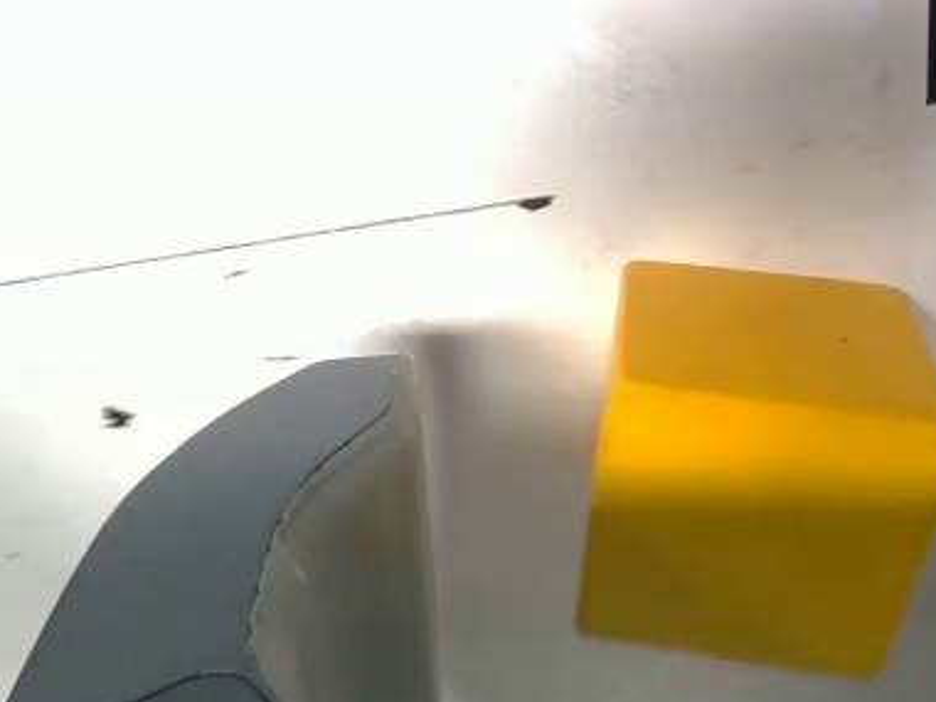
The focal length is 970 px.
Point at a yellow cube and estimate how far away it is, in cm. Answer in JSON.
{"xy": [784, 434], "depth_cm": 10.9}
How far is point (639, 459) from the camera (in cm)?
11.4
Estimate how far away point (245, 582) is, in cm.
8.4
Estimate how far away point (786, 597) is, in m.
0.119
